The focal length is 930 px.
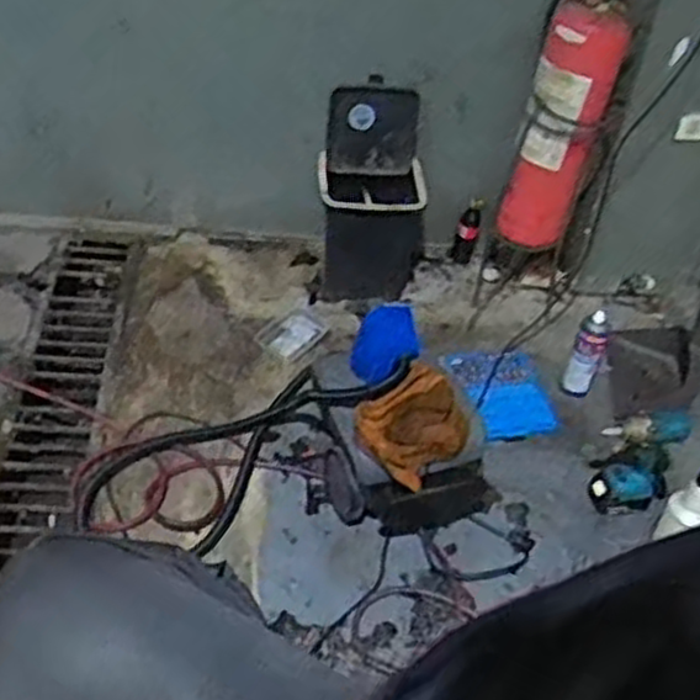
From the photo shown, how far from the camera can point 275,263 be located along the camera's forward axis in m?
2.240

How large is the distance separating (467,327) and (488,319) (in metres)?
0.051

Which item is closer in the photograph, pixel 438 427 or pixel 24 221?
pixel 438 427

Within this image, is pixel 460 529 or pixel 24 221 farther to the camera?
pixel 24 221

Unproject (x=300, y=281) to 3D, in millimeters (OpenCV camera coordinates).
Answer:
(-118, -162, 2190)

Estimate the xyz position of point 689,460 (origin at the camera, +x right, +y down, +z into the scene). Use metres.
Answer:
(0.665, 0.215, 1.846)

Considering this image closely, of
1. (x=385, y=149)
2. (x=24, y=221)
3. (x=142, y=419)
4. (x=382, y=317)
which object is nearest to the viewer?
(x=382, y=317)

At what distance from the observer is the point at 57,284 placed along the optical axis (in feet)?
6.890

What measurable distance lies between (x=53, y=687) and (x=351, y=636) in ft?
3.938

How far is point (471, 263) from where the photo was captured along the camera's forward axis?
2243 mm

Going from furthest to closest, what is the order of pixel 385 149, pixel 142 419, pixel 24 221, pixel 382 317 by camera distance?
1. pixel 24 221
2. pixel 385 149
3. pixel 142 419
4. pixel 382 317

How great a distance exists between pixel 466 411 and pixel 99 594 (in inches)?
49.74

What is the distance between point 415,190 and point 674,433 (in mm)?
786

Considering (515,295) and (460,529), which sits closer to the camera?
(460,529)

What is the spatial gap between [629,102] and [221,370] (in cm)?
102.1

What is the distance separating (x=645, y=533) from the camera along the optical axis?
1734mm

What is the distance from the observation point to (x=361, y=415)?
1617mm

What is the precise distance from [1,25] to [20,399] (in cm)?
80.3

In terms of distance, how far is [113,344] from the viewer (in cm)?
201.7

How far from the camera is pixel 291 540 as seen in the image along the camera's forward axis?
68.30 inches

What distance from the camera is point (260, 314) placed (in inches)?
81.36

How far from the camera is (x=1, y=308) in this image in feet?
6.654

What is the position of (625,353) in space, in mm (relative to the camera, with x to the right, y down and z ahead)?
(611, 6, 2081)
